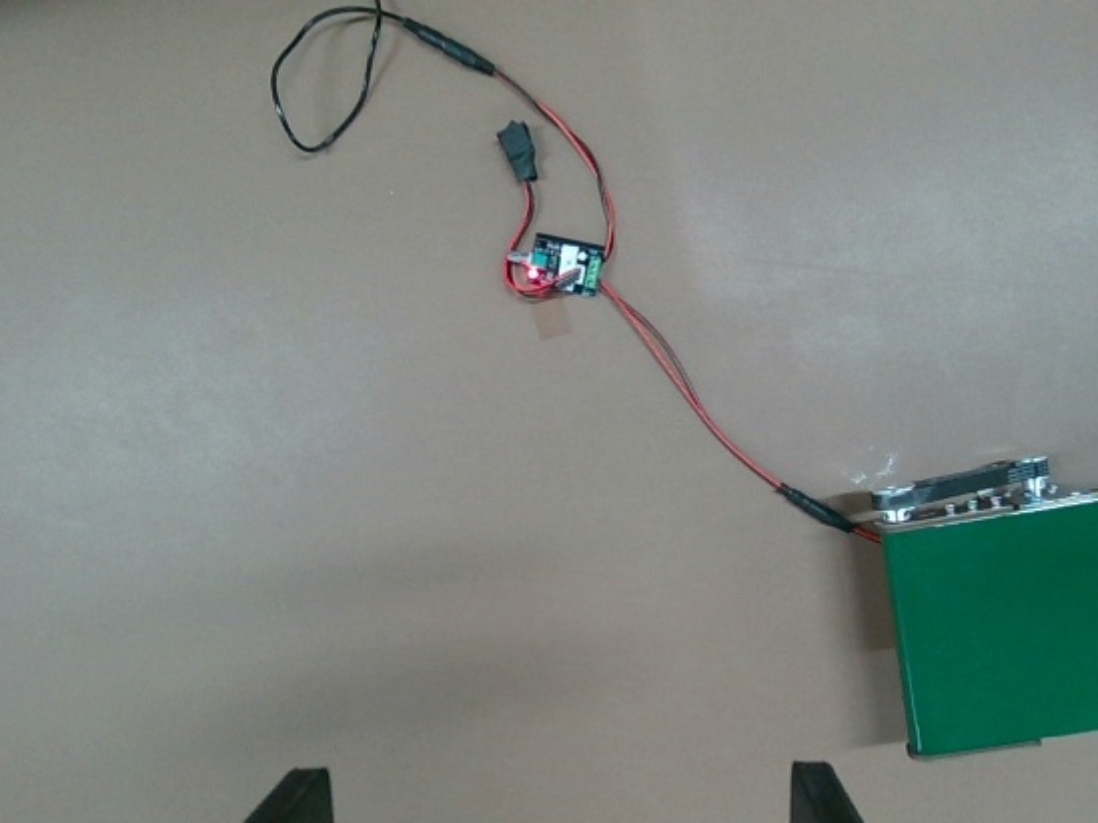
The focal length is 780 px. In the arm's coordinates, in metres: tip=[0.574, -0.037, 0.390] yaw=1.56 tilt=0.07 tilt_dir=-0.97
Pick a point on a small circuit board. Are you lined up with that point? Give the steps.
Small circuit board: at (566, 259)
Going straight down, the gripper lands at: (633, 504)
Offset right in the picture ~ -0.044 m
Offset up in the picture ~ 0.172 m
Picture right, in the arm's axes = (cos(yaw), sin(yaw)) = (cos(1.56), sin(1.56)) = (0.011, 1.000)
Picture up, in the arm's axes = (-sin(yaw), cos(yaw)) = (-1.000, 0.011)
Move = offset right * picture right + offset up * picture up = -0.044 * (0.011, 1.000) + 0.172 * (-1.000, 0.011) = (-0.172, -0.042) m
Goal = tip + move = (0.574, -0.037) + (-0.172, -0.042) = (0.402, -0.079) m
Distance to move = sqrt((-0.172)**2 + (-0.042)**2) = 0.177 m
Lined up (within 0.02 m)? 0.177 >= 0.02, so no
